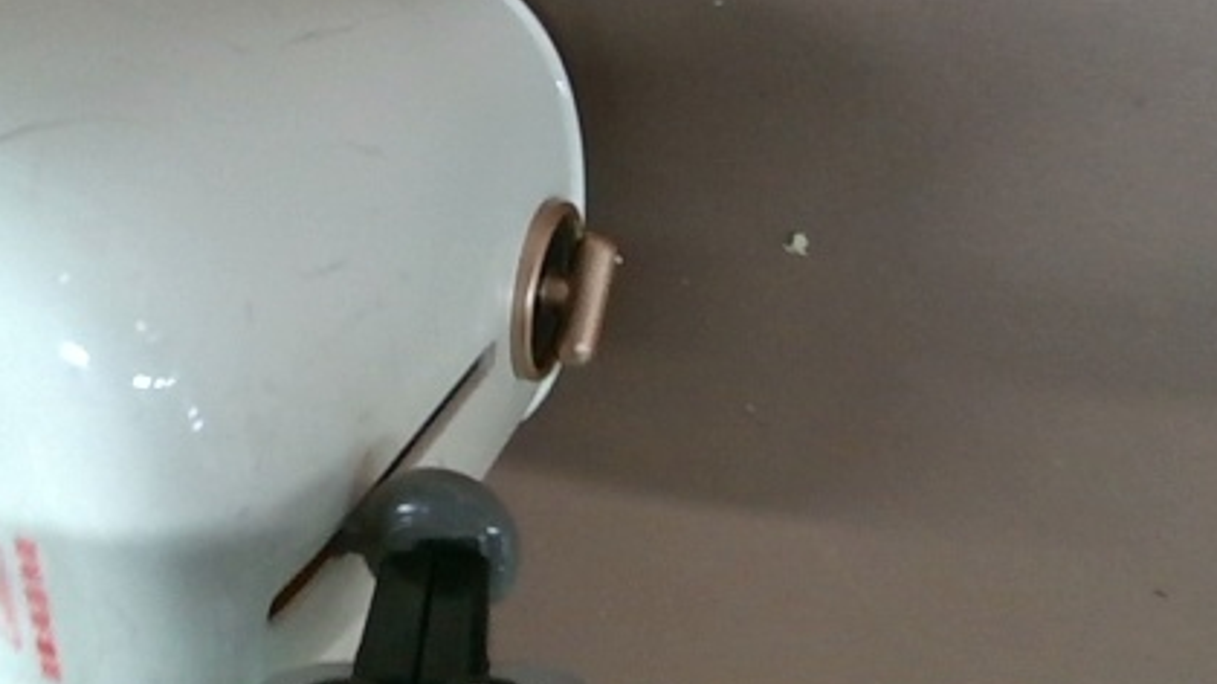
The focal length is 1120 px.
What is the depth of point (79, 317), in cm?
13.2
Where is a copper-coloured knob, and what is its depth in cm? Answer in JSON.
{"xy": [563, 294], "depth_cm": 23.9}
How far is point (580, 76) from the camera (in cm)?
26.6
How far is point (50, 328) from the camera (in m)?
0.13
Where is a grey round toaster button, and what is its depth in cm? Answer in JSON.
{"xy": [436, 523], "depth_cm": 15.7}
